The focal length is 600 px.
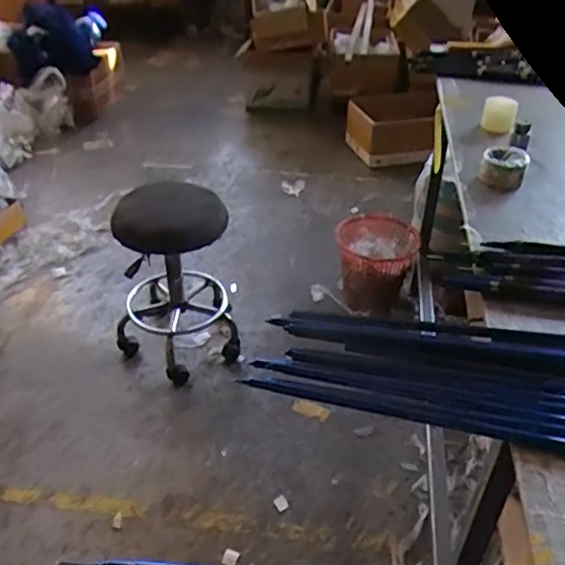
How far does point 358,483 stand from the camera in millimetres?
1518

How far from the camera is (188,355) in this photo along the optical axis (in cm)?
185.0

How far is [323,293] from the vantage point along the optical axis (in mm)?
2079

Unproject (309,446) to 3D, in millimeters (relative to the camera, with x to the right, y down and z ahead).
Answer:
(72, 444, 1615)

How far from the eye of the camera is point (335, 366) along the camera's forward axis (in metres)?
0.748

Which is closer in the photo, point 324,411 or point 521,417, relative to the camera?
point 521,417

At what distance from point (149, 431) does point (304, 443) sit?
1.423 ft

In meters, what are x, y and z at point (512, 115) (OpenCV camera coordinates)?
(0.518, -0.376, 1.344)

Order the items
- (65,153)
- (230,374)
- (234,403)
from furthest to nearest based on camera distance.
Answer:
(65,153) → (230,374) → (234,403)

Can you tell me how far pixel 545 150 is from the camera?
1.249 metres

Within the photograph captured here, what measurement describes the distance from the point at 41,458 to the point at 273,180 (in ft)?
5.169

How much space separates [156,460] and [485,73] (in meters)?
1.374

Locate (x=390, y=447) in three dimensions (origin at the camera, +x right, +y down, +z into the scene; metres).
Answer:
(0.287, 0.439, 1.586)

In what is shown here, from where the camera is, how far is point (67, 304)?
204.3 cm

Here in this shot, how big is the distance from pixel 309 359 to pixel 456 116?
0.954 metres

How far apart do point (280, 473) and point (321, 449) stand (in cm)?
15.2

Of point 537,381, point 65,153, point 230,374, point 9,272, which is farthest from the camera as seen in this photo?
point 65,153

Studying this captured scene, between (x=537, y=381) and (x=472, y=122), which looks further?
(x=472, y=122)

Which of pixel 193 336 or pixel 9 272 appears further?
pixel 9 272

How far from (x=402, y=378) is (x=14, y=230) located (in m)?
1.992

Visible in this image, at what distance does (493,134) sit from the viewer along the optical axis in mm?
1331

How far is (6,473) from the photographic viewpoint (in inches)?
61.95

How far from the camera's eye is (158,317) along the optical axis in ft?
6.491
